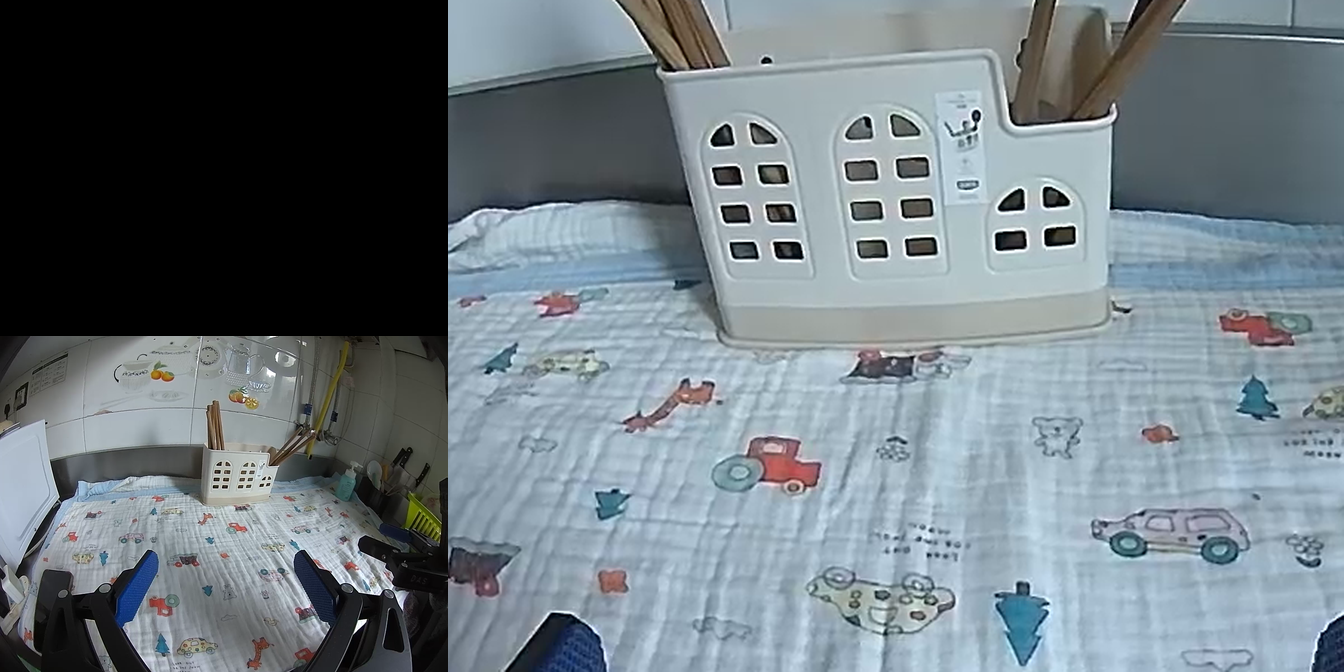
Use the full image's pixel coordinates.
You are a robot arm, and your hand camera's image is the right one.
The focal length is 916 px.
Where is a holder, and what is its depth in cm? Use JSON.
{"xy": [891, 193], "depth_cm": 38.7}
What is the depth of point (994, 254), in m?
0.41
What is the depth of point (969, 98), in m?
0.36
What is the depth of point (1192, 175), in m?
0.51
